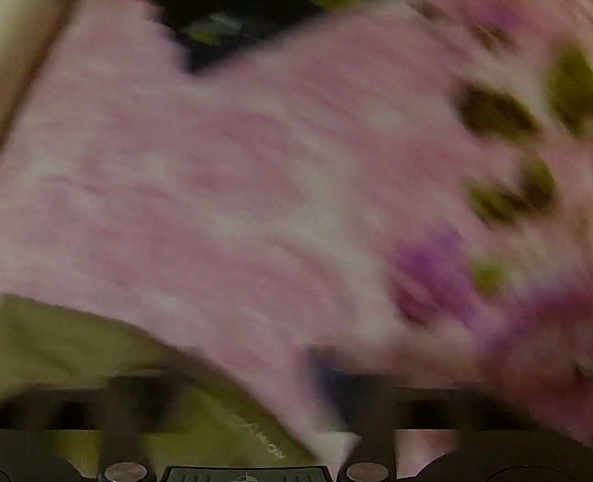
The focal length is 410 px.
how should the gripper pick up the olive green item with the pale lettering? pinch it gently by an edge
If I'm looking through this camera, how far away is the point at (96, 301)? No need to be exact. 0.34 meters
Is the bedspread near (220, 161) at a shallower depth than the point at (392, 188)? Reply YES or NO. NO
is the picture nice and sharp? no, it's quite blurry, especially around the flower pattern.
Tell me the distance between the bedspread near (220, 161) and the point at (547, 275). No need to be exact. 0.25 meters
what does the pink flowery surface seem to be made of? soft fabric
